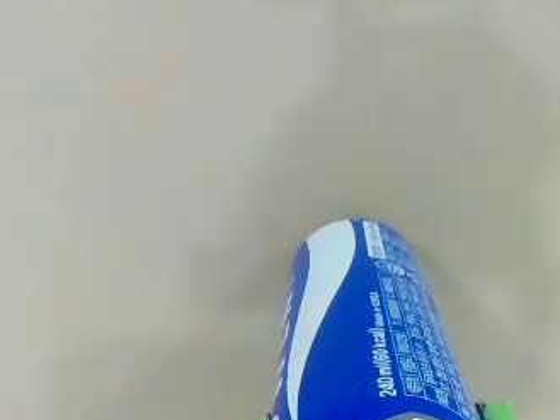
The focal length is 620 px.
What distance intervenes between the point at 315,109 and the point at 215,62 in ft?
0.141

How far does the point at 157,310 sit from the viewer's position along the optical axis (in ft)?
0.857

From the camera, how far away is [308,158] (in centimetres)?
24.2

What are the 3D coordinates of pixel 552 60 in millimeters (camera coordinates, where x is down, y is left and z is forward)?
(-62, -107, 226)

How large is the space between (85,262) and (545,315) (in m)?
0.202

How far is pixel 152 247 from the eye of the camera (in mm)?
254

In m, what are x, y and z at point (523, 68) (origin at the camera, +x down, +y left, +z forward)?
(-0.057, -0.095, 0.227)

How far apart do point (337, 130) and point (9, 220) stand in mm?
146

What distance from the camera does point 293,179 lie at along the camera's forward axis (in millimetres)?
244

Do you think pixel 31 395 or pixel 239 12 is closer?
pixel 239 12

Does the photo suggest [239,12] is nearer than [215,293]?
Yes

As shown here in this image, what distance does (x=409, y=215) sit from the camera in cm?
24.5

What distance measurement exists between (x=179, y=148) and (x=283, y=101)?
0.045 m

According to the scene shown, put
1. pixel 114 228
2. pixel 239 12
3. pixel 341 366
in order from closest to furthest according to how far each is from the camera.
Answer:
pixel 341 366
pixel 239 12
pixel 114 228

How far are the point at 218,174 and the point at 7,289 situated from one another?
11.3 cm

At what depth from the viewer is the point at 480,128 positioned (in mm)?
234

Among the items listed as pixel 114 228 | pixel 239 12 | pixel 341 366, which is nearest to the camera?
pixel 341 366

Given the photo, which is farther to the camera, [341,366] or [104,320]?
[104,320]

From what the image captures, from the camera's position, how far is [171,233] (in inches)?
9.92

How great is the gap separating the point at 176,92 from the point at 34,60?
0.206ft

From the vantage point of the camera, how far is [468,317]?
0.254 meters

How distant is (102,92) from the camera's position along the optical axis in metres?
0.239

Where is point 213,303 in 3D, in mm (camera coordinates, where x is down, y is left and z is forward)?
(39, 28, 259)
